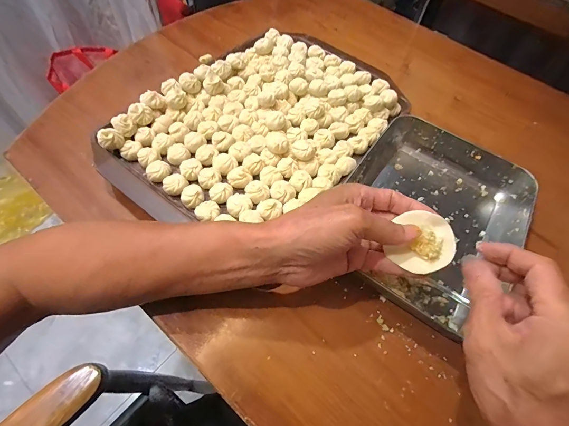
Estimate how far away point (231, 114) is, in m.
0.410
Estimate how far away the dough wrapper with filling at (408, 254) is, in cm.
26.7
